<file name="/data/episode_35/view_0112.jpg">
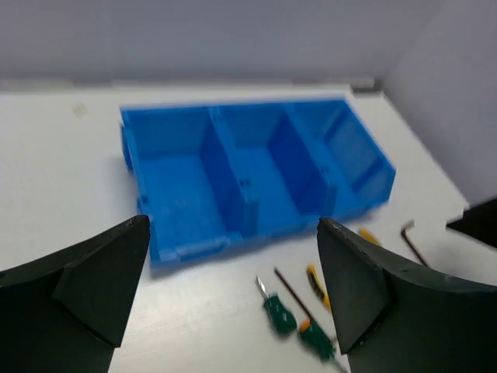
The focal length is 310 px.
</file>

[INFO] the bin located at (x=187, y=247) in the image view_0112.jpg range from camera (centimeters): 45
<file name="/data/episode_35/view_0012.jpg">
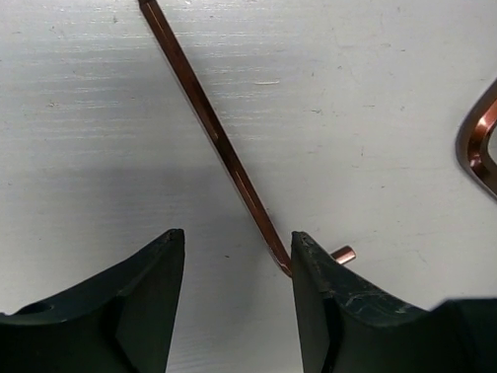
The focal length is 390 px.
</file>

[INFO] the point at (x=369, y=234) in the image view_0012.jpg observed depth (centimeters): 19
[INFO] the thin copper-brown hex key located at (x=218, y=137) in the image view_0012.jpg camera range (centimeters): 15
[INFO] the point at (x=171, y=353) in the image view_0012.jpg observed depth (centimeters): 19
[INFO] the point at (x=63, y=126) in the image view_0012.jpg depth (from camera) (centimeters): 14
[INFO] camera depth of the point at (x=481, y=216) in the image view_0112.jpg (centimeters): 45
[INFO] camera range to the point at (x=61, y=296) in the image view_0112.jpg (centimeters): 8
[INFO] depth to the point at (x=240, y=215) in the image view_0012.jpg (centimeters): 17
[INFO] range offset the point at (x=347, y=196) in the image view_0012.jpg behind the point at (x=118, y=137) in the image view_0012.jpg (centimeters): 3
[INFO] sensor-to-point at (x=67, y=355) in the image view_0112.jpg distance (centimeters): 8
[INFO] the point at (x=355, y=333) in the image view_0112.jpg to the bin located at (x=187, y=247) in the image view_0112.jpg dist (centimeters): 37
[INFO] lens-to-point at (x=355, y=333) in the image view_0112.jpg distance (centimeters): 10
